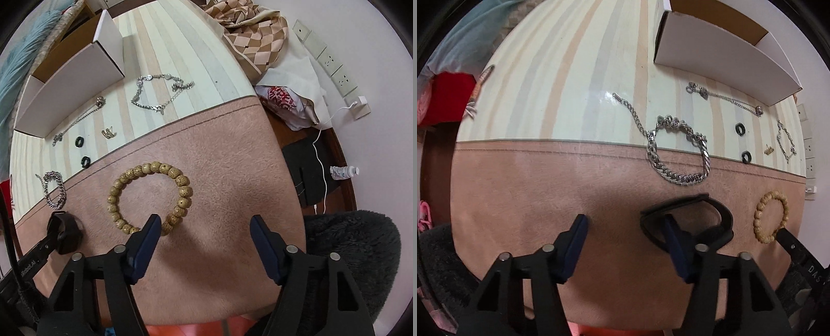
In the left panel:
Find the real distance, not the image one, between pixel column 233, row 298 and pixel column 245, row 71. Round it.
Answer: 0.61m.
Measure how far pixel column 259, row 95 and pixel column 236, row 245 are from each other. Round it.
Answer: 0.55m.
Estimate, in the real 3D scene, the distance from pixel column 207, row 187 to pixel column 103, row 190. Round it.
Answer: 0.11m.
